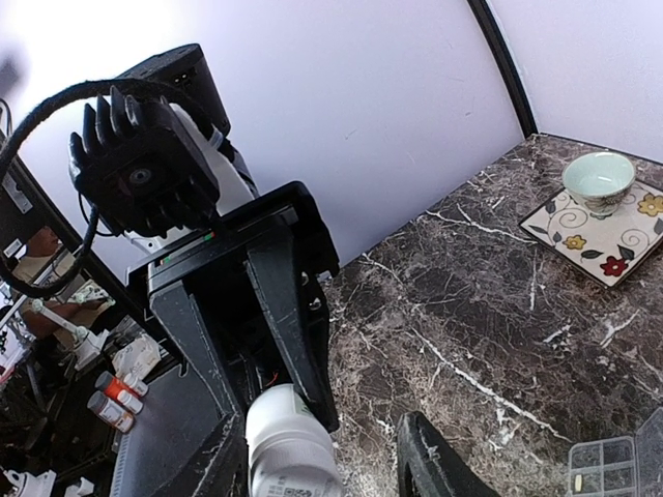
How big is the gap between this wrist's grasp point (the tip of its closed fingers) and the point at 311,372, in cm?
3.0

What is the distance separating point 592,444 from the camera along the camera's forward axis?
0.23 meters

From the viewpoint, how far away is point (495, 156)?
77.8 centimetres

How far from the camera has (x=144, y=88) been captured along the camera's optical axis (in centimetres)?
9.4

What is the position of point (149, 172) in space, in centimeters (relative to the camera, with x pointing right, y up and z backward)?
(-5.1, 2.3, -9.6)

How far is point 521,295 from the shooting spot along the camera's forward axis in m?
0.43

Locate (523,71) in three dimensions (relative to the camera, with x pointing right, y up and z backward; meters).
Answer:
(0.465, 0.410, -0.659)

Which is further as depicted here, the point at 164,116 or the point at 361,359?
the point at 361,359

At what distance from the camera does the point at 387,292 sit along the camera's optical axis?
596mm

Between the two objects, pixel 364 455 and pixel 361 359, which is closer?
pixel 364 455

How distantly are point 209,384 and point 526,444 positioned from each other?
327 mm

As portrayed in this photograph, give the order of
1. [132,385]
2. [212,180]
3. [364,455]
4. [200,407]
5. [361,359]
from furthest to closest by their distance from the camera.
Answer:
[132,385] → [200,407] → [361,359] → [364,455] → [212,180]

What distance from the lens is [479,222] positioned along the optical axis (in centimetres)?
59.8

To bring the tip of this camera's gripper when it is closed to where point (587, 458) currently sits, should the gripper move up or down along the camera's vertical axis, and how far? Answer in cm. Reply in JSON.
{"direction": "down", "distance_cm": 14.3}

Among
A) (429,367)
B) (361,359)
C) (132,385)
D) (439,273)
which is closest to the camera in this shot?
(429,367)

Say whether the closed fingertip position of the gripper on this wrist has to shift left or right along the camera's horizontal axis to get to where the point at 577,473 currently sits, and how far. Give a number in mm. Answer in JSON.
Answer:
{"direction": "right", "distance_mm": 235}

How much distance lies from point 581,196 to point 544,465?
34.6cm

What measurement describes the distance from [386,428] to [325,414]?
12.86 inches

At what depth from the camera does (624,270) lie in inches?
12.95

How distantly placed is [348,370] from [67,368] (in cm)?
396.0

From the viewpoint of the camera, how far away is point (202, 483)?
0.06 metres

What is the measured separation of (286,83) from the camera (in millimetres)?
623

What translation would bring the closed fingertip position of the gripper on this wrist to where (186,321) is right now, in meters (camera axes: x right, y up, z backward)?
(-0.054, 0.023, -0.039)

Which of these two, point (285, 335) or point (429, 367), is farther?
point (429, 367)

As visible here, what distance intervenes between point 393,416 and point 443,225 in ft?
1.27

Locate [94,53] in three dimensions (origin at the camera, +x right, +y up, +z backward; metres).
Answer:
(-0.432, 0.372, -0.508)

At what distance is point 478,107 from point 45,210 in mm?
976
